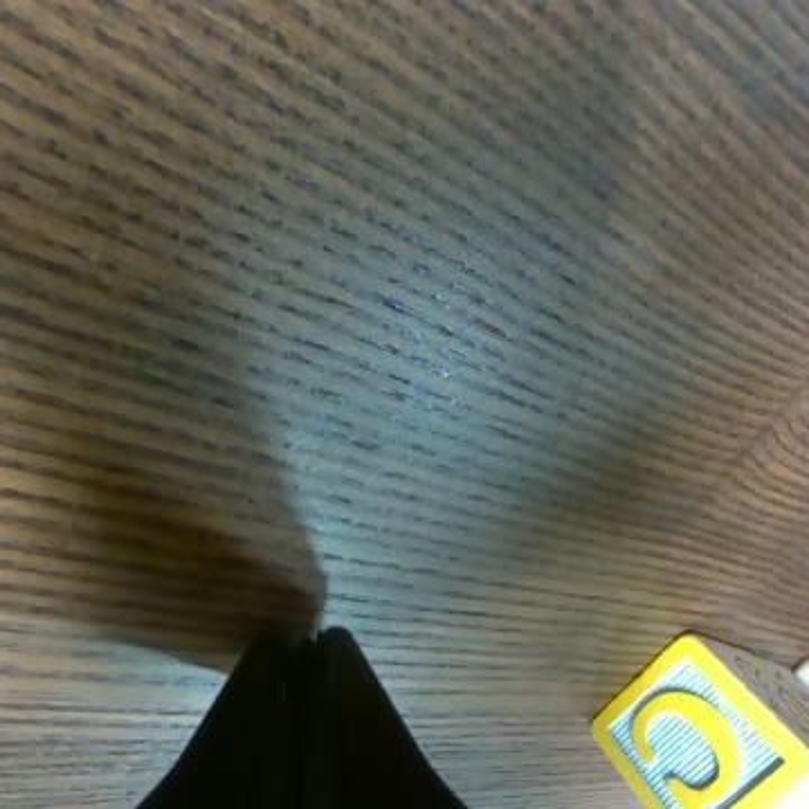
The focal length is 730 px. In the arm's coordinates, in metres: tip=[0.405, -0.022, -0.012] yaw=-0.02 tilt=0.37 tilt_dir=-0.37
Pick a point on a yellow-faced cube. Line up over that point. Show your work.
Yellow-faced cube: pixel (717, 733)
Where the gripper would land: (292, 639)
Error right in the image ≈ 0.077 m
Error up in the image ≈ -0.041 m
Image right, in the arm's axes = (cos(yaw), sin(yaw)) = (cos(-0.02), sin(-0.02)) = (1.000, -0.020)
Image up, in the arm's axes = (-sin(yaw), cos(yaw)) = (0.020, 1.000)
Move = error right · image right + error up · image up = 0.077 · (1.000, -0.020) + (-0.041) · (0.020, 1.000) = (0.076, -0.043) m
Goal = tip + move = (0.405, -0.022) + (0.076, -0.043) = (0.481, -0.065) m
Length of the move = √(0.076² + (-0.043)²) = 0.087 m
Already lined up (within 0.02 m)? 0.087 ≥ 0.02, so no
